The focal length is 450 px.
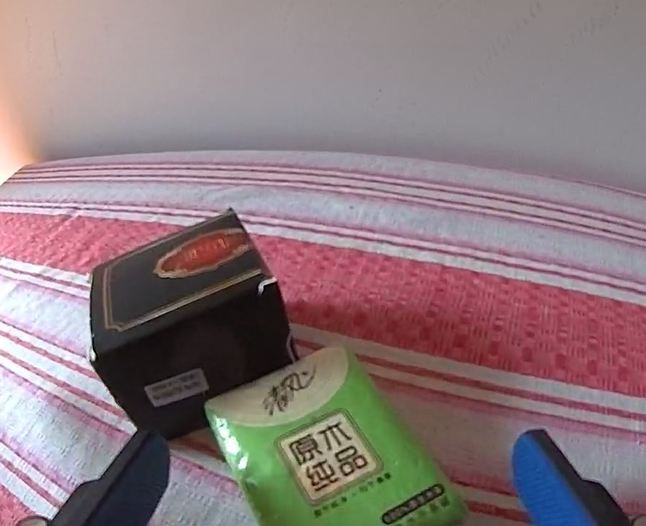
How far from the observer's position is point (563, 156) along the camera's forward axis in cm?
25.1

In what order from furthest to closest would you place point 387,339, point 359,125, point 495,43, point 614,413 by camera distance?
1. point 359,125
2. point 495,43
3. point 387,339
4. point 614,413

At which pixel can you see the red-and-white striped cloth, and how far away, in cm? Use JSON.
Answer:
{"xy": [536, 338], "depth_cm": 16.2}

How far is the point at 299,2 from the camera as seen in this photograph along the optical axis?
251mm

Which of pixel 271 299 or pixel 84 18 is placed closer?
pixel 271 299

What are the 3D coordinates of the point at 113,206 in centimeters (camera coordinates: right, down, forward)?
(-14.7, -4.2, 29.1)

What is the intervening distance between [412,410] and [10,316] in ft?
0.743

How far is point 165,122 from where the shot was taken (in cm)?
34.9

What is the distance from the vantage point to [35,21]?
12.49 inches

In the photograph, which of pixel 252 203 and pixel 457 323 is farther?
pixel 252 203

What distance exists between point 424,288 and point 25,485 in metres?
0.188

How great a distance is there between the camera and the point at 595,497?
0.229 ft

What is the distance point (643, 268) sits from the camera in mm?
183

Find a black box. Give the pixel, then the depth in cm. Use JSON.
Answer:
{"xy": [186, 316], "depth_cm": 12.3}

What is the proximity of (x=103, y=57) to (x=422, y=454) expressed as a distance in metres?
0.379

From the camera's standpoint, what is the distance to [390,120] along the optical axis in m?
0.284

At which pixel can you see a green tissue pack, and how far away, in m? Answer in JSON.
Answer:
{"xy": [345, 471], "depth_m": 0.104}

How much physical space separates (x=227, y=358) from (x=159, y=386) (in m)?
0.023

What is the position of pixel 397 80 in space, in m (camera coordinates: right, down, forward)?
(0.045, -0.115, 0.264)

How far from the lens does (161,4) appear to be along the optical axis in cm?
27.8
